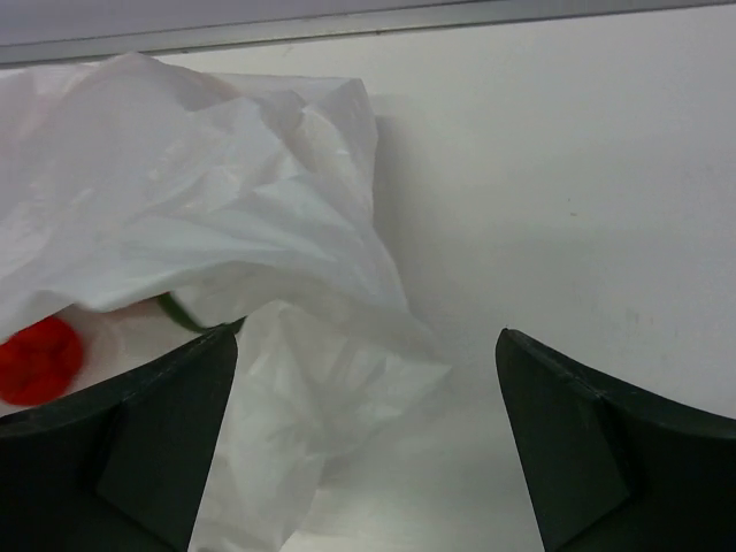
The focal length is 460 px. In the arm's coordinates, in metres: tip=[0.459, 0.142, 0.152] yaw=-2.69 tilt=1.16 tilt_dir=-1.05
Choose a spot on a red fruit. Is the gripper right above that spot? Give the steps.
Red fruit: pixel (41, 357)
Spot straight below the gripper: (402, 374)
Error right in the image: about -0.234 m
Error up in the image: about 0.011 m
Image right, in the arm's axes = (cos(yaw), sin(yaw)) = (cos(-2.69), sin(-2.69)) = (-0.900, -0.436)
Image up, in the arm's axes = (-sin(yaw), cos(yaw)) = (0.436, -0.900)
Move = error right * image right + error up * image up = -0.234 * (-0.900, -0.436) + 0.011 * (0.436, -0.900) = (0.215, 0.092) m
Goal = tip + move = (0.459, 0.142) + (0.215, 0.092) = (0.674, 0.234) m
Distance to move = sqrt(0.215^2 + 0.092^2) = 0.234 m
Lined up (within 0.02 m)? 0.234 >= 0.02, so no
